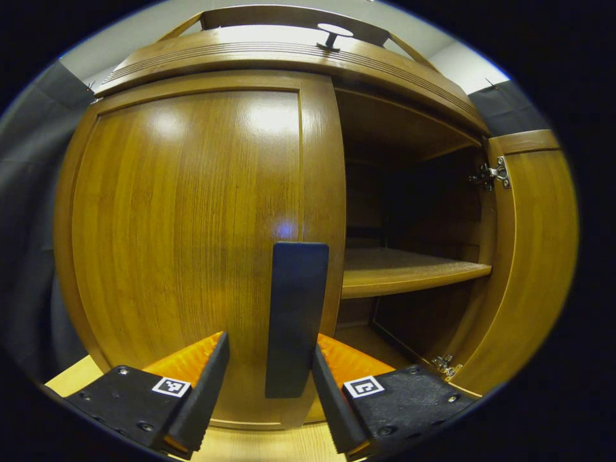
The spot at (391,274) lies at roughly 8.1 inches from the camera.
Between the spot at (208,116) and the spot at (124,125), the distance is 3.4 inches.
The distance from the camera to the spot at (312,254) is 4.2 inches.
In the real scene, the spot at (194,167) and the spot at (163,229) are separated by 2.2 inches, point to point.
